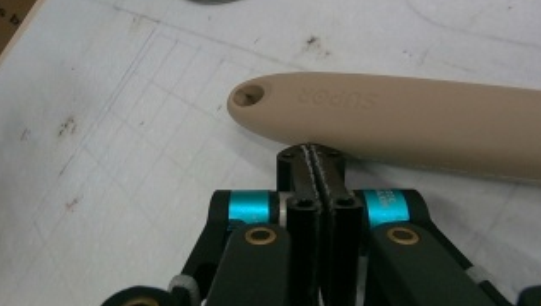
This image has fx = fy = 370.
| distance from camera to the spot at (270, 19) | 153 mm |
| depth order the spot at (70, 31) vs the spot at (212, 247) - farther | the spot at (70, 31) |
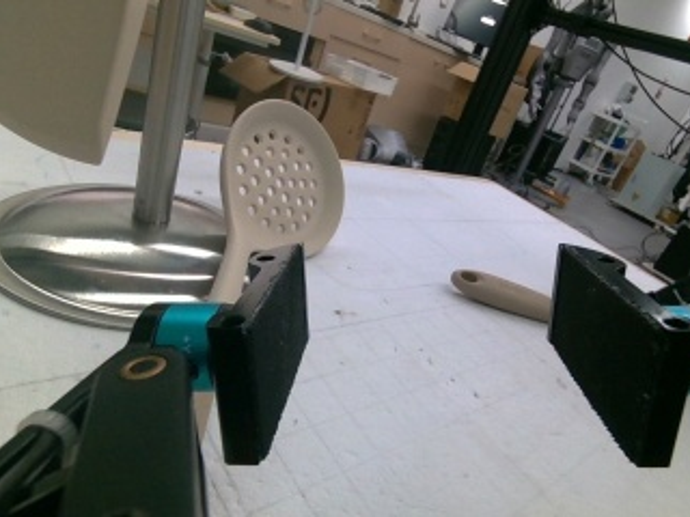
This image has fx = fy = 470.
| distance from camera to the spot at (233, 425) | 76 mm |
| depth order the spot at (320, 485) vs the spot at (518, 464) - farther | the spot at (518, 464) |
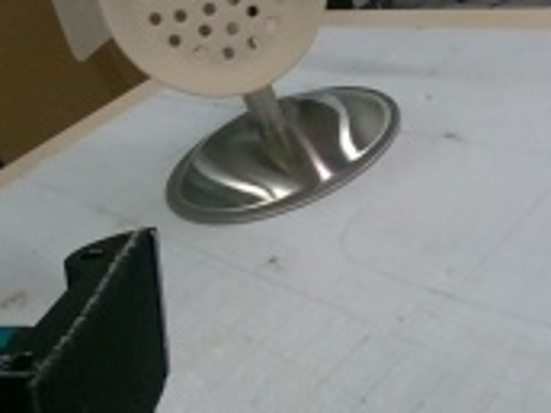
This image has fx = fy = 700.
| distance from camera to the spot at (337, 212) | 342 mm |
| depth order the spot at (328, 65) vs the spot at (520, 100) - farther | the spot at (328, 65) |
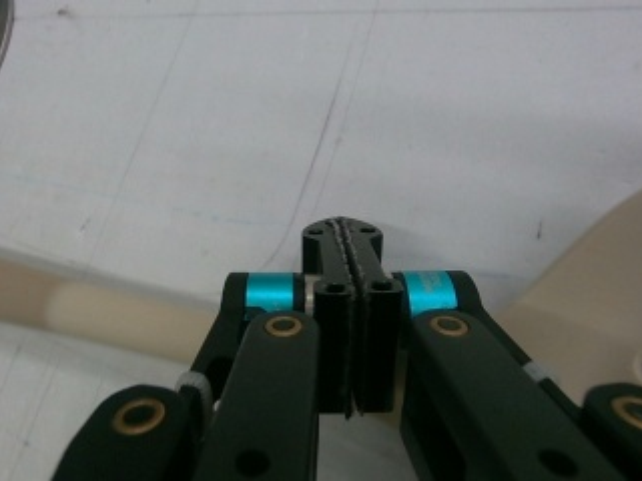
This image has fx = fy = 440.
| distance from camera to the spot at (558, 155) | 104 mm |
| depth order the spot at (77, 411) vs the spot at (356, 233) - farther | the spot at (77, 411) |
